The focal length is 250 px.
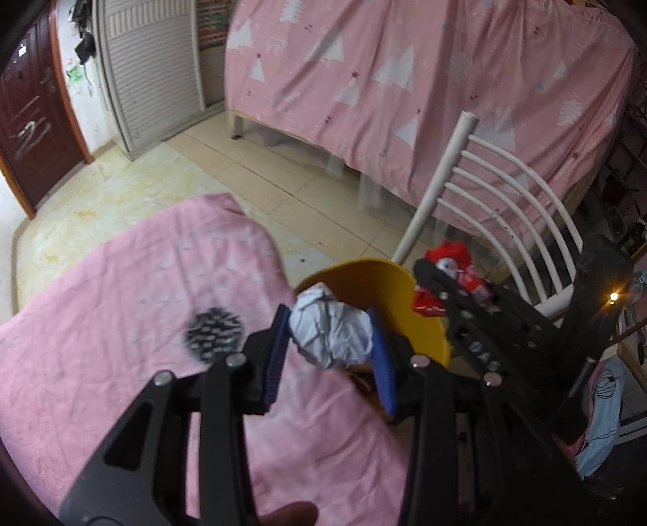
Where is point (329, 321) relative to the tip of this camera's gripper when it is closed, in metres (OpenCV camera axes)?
(0.001, -0.008, -0.029)

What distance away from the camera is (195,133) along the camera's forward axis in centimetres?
165.0

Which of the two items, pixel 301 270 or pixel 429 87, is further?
pixel 301 270

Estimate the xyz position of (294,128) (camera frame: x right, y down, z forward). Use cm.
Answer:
(-18.2, -70.4, 123.8)

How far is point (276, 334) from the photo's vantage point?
9.3cm

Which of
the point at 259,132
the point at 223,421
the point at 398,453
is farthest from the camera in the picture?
the point at 259,132

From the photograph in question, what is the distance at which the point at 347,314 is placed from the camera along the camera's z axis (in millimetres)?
105

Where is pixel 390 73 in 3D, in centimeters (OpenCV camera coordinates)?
(27.4, -79.1, 84.6)

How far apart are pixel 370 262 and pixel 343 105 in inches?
38.51

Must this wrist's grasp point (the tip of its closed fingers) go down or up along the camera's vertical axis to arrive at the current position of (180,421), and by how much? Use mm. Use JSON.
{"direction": "down", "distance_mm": 17}

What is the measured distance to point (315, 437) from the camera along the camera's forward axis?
0.472 ft

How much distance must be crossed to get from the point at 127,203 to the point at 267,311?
5.335ft

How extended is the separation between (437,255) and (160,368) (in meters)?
0.247

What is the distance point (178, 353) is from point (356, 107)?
117.0cm

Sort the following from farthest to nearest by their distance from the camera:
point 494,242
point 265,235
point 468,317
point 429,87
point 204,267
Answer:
point 429,87 → point 494,242 → point 265,235 → point 204,267 → point 468,317

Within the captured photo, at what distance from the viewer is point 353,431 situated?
152 millimetres

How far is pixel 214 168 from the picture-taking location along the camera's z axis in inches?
55.77

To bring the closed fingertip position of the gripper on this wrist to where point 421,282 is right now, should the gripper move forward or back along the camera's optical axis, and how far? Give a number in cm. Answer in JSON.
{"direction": "forward", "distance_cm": 5.3}

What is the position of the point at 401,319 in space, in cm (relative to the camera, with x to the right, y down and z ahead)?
(13.0, 11.1, 41.7)

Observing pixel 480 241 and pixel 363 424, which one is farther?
pixel 480 241

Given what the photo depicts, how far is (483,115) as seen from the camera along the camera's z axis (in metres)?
0.791

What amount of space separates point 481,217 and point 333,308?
1.079m

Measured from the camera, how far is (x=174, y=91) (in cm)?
136.5

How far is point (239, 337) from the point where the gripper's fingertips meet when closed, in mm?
94

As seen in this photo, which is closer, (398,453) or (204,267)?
(398,453)

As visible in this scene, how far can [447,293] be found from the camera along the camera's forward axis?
0.156 m

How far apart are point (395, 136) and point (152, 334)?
109.9 cm
